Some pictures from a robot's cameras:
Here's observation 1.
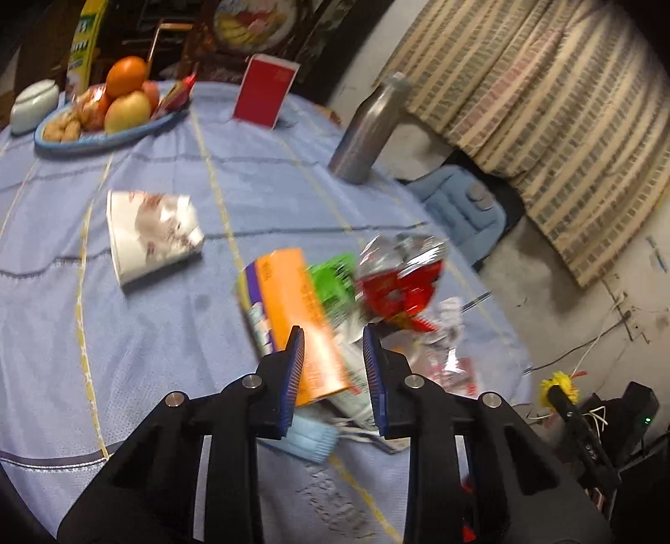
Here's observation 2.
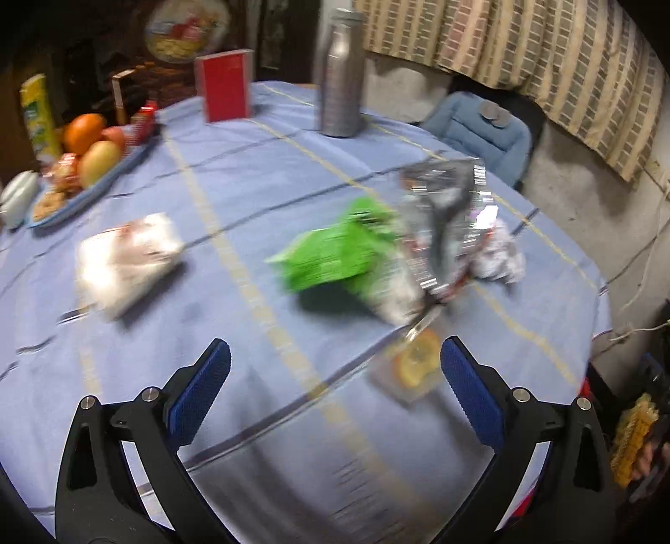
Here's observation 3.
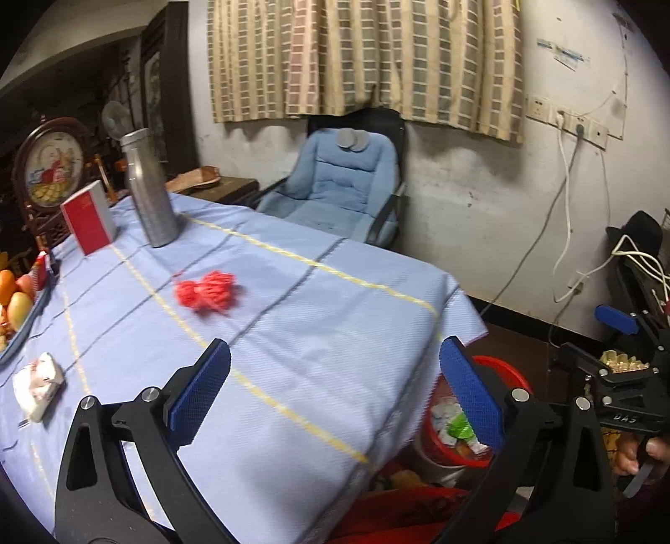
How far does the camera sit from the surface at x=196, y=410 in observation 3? About 69mm from the camera.
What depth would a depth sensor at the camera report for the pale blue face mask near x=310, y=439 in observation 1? 137mm, roughly.
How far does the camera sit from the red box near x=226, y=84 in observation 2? Roughly 358mm from the viewpoint.
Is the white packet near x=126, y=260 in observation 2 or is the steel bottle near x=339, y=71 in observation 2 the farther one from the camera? I'd go with the steel bottle.
